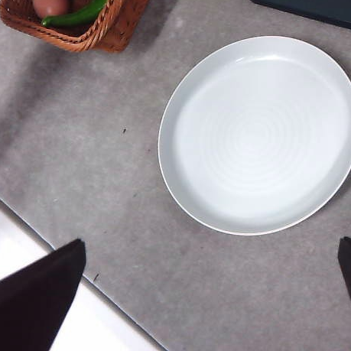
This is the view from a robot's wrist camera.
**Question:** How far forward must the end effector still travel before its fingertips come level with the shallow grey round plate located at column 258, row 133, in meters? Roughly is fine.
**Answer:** It's 0.21 m.

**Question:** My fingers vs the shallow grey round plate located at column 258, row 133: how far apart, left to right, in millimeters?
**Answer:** 43 mm right, roughly.

